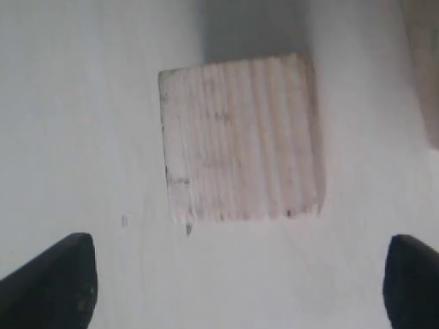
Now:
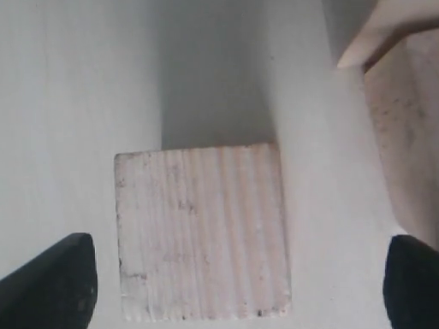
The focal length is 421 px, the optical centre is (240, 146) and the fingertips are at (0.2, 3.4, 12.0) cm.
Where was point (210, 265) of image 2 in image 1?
[244, 170]
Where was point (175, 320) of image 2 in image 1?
[215, 220]
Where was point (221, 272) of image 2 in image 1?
[254, 176]
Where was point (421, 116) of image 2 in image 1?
out of view
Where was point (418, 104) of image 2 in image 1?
out of view
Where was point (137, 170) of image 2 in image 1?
[178, 85]
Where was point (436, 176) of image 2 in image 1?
out of view
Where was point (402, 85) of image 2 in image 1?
out of view
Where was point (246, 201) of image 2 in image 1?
[275, 110]
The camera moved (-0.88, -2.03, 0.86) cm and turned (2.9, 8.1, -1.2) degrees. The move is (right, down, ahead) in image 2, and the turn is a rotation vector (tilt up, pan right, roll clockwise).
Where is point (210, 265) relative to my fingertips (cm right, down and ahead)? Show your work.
Match in image 1: (244, 170)
Lens distortion: small
Corrected for the turn = (244, 170) rotated by (-2.9, -8.1, 1.2) degrees = (183, 191)
Shift in y = 191 - 265 = -74 px
Pixels from centre = 191 - 146 = 45 px
Depth = (focal length * move down - pixels from centre * move ahead) / shift = (421 * (-2.03) - 45 * 0.86) / (-74) = (-854.63 - 38.7) / (-74) = -893.33 / (-74) = 12.1 cm
Right of the camera = (x - centre x) * depth / focal length = (210 - 240) * 12.1 / 421 = -0.9 cm
Down from the camera = (y - centre y) * depth / focal length = (265 - 146) * 12.1 / 421 = 3.4 cm
Offset = (right, down, depth) - fingertips = (-0.9, 3.4, 12.1) - (0.2, 3.4, 12.0) = (-1.1, 0.0, 0.1) cm
Between the fingers? yes
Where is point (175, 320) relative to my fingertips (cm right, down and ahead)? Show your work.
Match in image 1: (215, 220)
Lens distortion: small
Corrected for the turn = (215, 220) rotated by (-2.9, -8.1, 1.2) degrees = (152, 243)
Shift in y = 243 - 320 = -77 px
Pixels from centre = 243 - 146 = 97 px
Depth = (focal length * move down - pixels from centre * move ahead) / shift = (421 * (-2.03) - 97 * 0.86) / (-77) = (-854.63 - 83.42) / (-77) = -938.05 / (-77) = 12.2 cm
Right of the camera = (x - centre x) * depth / focal length = (175 - 240) * 12.2 / 421 = -1.9 cm
Down from the camera = (y - centre y) * depth / focal length = (320 - 146) * 12.2 / 421 = 5.0 cm
Offset = (right, down, depth) - fingertips = (-1.9, 5.0, 12.2) - (0.2, 3.4, 12.0) = (-2.1, 1.6, 0.2) cm
Between the fingers? maybe
